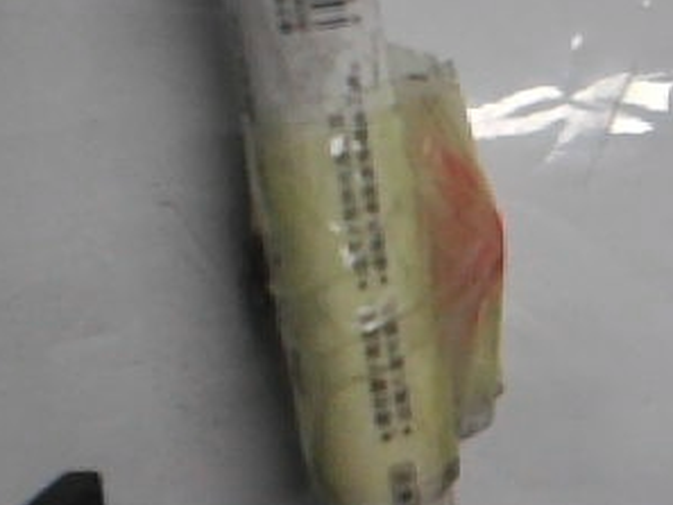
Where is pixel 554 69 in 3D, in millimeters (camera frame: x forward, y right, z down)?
(144, 28, -24)

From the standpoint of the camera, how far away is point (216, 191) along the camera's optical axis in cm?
14.1

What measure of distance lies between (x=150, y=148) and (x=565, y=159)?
0.053 meters

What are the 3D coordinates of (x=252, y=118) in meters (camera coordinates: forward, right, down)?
(0.117, -0.009, -0.014)

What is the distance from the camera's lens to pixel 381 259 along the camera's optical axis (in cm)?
11.6

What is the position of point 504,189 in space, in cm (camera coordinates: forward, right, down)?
(14.6, 2.2, -0.8)

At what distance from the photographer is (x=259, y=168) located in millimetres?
118

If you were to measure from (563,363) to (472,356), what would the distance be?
0.085ft

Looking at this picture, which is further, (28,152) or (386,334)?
(28,152)

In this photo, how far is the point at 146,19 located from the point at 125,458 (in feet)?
0.181

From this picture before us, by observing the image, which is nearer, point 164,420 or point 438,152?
point 438,152

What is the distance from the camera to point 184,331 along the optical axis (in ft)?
0.473

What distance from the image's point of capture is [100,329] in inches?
5.63

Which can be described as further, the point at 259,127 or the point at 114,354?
the point at 114,354

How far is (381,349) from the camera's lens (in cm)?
11.8

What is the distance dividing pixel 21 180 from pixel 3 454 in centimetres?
3.5

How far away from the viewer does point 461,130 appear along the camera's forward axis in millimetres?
130

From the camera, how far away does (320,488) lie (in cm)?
12.4

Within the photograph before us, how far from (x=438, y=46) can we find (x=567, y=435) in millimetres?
56

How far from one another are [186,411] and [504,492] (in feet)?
0.146

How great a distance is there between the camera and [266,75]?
0.114 meters
